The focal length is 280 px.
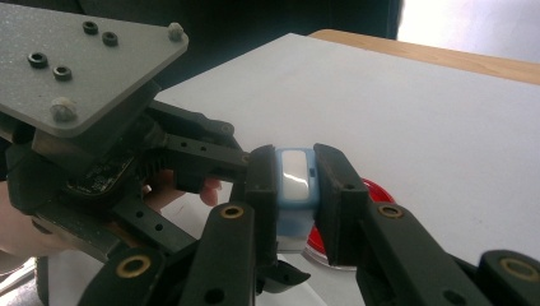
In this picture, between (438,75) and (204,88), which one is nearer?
(438,75)

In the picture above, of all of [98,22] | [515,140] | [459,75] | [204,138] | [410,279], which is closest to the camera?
[410,279]

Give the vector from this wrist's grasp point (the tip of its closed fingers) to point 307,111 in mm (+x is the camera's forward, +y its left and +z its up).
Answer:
(241, -40, 59)

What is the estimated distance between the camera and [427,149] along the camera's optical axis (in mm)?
263

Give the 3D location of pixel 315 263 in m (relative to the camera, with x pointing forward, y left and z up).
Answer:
(0.200, -0.033, -0.080)

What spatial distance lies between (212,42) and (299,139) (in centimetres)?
101.3

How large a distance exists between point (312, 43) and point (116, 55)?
470 millimetres

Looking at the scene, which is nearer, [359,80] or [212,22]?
[359,80]

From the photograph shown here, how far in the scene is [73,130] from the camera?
0.274 ft

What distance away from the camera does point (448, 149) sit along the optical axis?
0.845 feet

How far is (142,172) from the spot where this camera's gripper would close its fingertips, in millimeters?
77

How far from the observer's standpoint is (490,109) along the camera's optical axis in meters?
0.289

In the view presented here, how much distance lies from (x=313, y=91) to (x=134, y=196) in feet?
1.022

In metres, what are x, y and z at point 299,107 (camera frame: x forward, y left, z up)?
(0.364, -0.040, 0.059)

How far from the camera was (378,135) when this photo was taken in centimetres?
29.2

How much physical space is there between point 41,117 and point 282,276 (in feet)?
0.346

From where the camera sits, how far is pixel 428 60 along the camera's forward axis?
429 mm

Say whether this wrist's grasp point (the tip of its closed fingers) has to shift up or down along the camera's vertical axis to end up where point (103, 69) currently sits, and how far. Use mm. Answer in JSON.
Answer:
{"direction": "up", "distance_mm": 36}

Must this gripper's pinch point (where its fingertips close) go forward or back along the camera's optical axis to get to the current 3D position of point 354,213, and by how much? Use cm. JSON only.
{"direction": "back", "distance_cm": 3.9}

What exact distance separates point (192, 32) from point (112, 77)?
1.144 m

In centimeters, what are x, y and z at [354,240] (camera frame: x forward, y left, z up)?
(7.5, -2.3, -2.4)

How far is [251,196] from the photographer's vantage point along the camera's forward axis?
7.4cm

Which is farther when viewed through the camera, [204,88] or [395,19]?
[395,19]

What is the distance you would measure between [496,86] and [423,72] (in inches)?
3.24

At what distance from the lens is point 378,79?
378mm

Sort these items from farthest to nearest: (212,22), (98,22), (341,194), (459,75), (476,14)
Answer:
1. (476,14)
2. (212,22)
3. (459,75)
4. (98,22)
5. (341,194)

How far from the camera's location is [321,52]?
0.480 meters
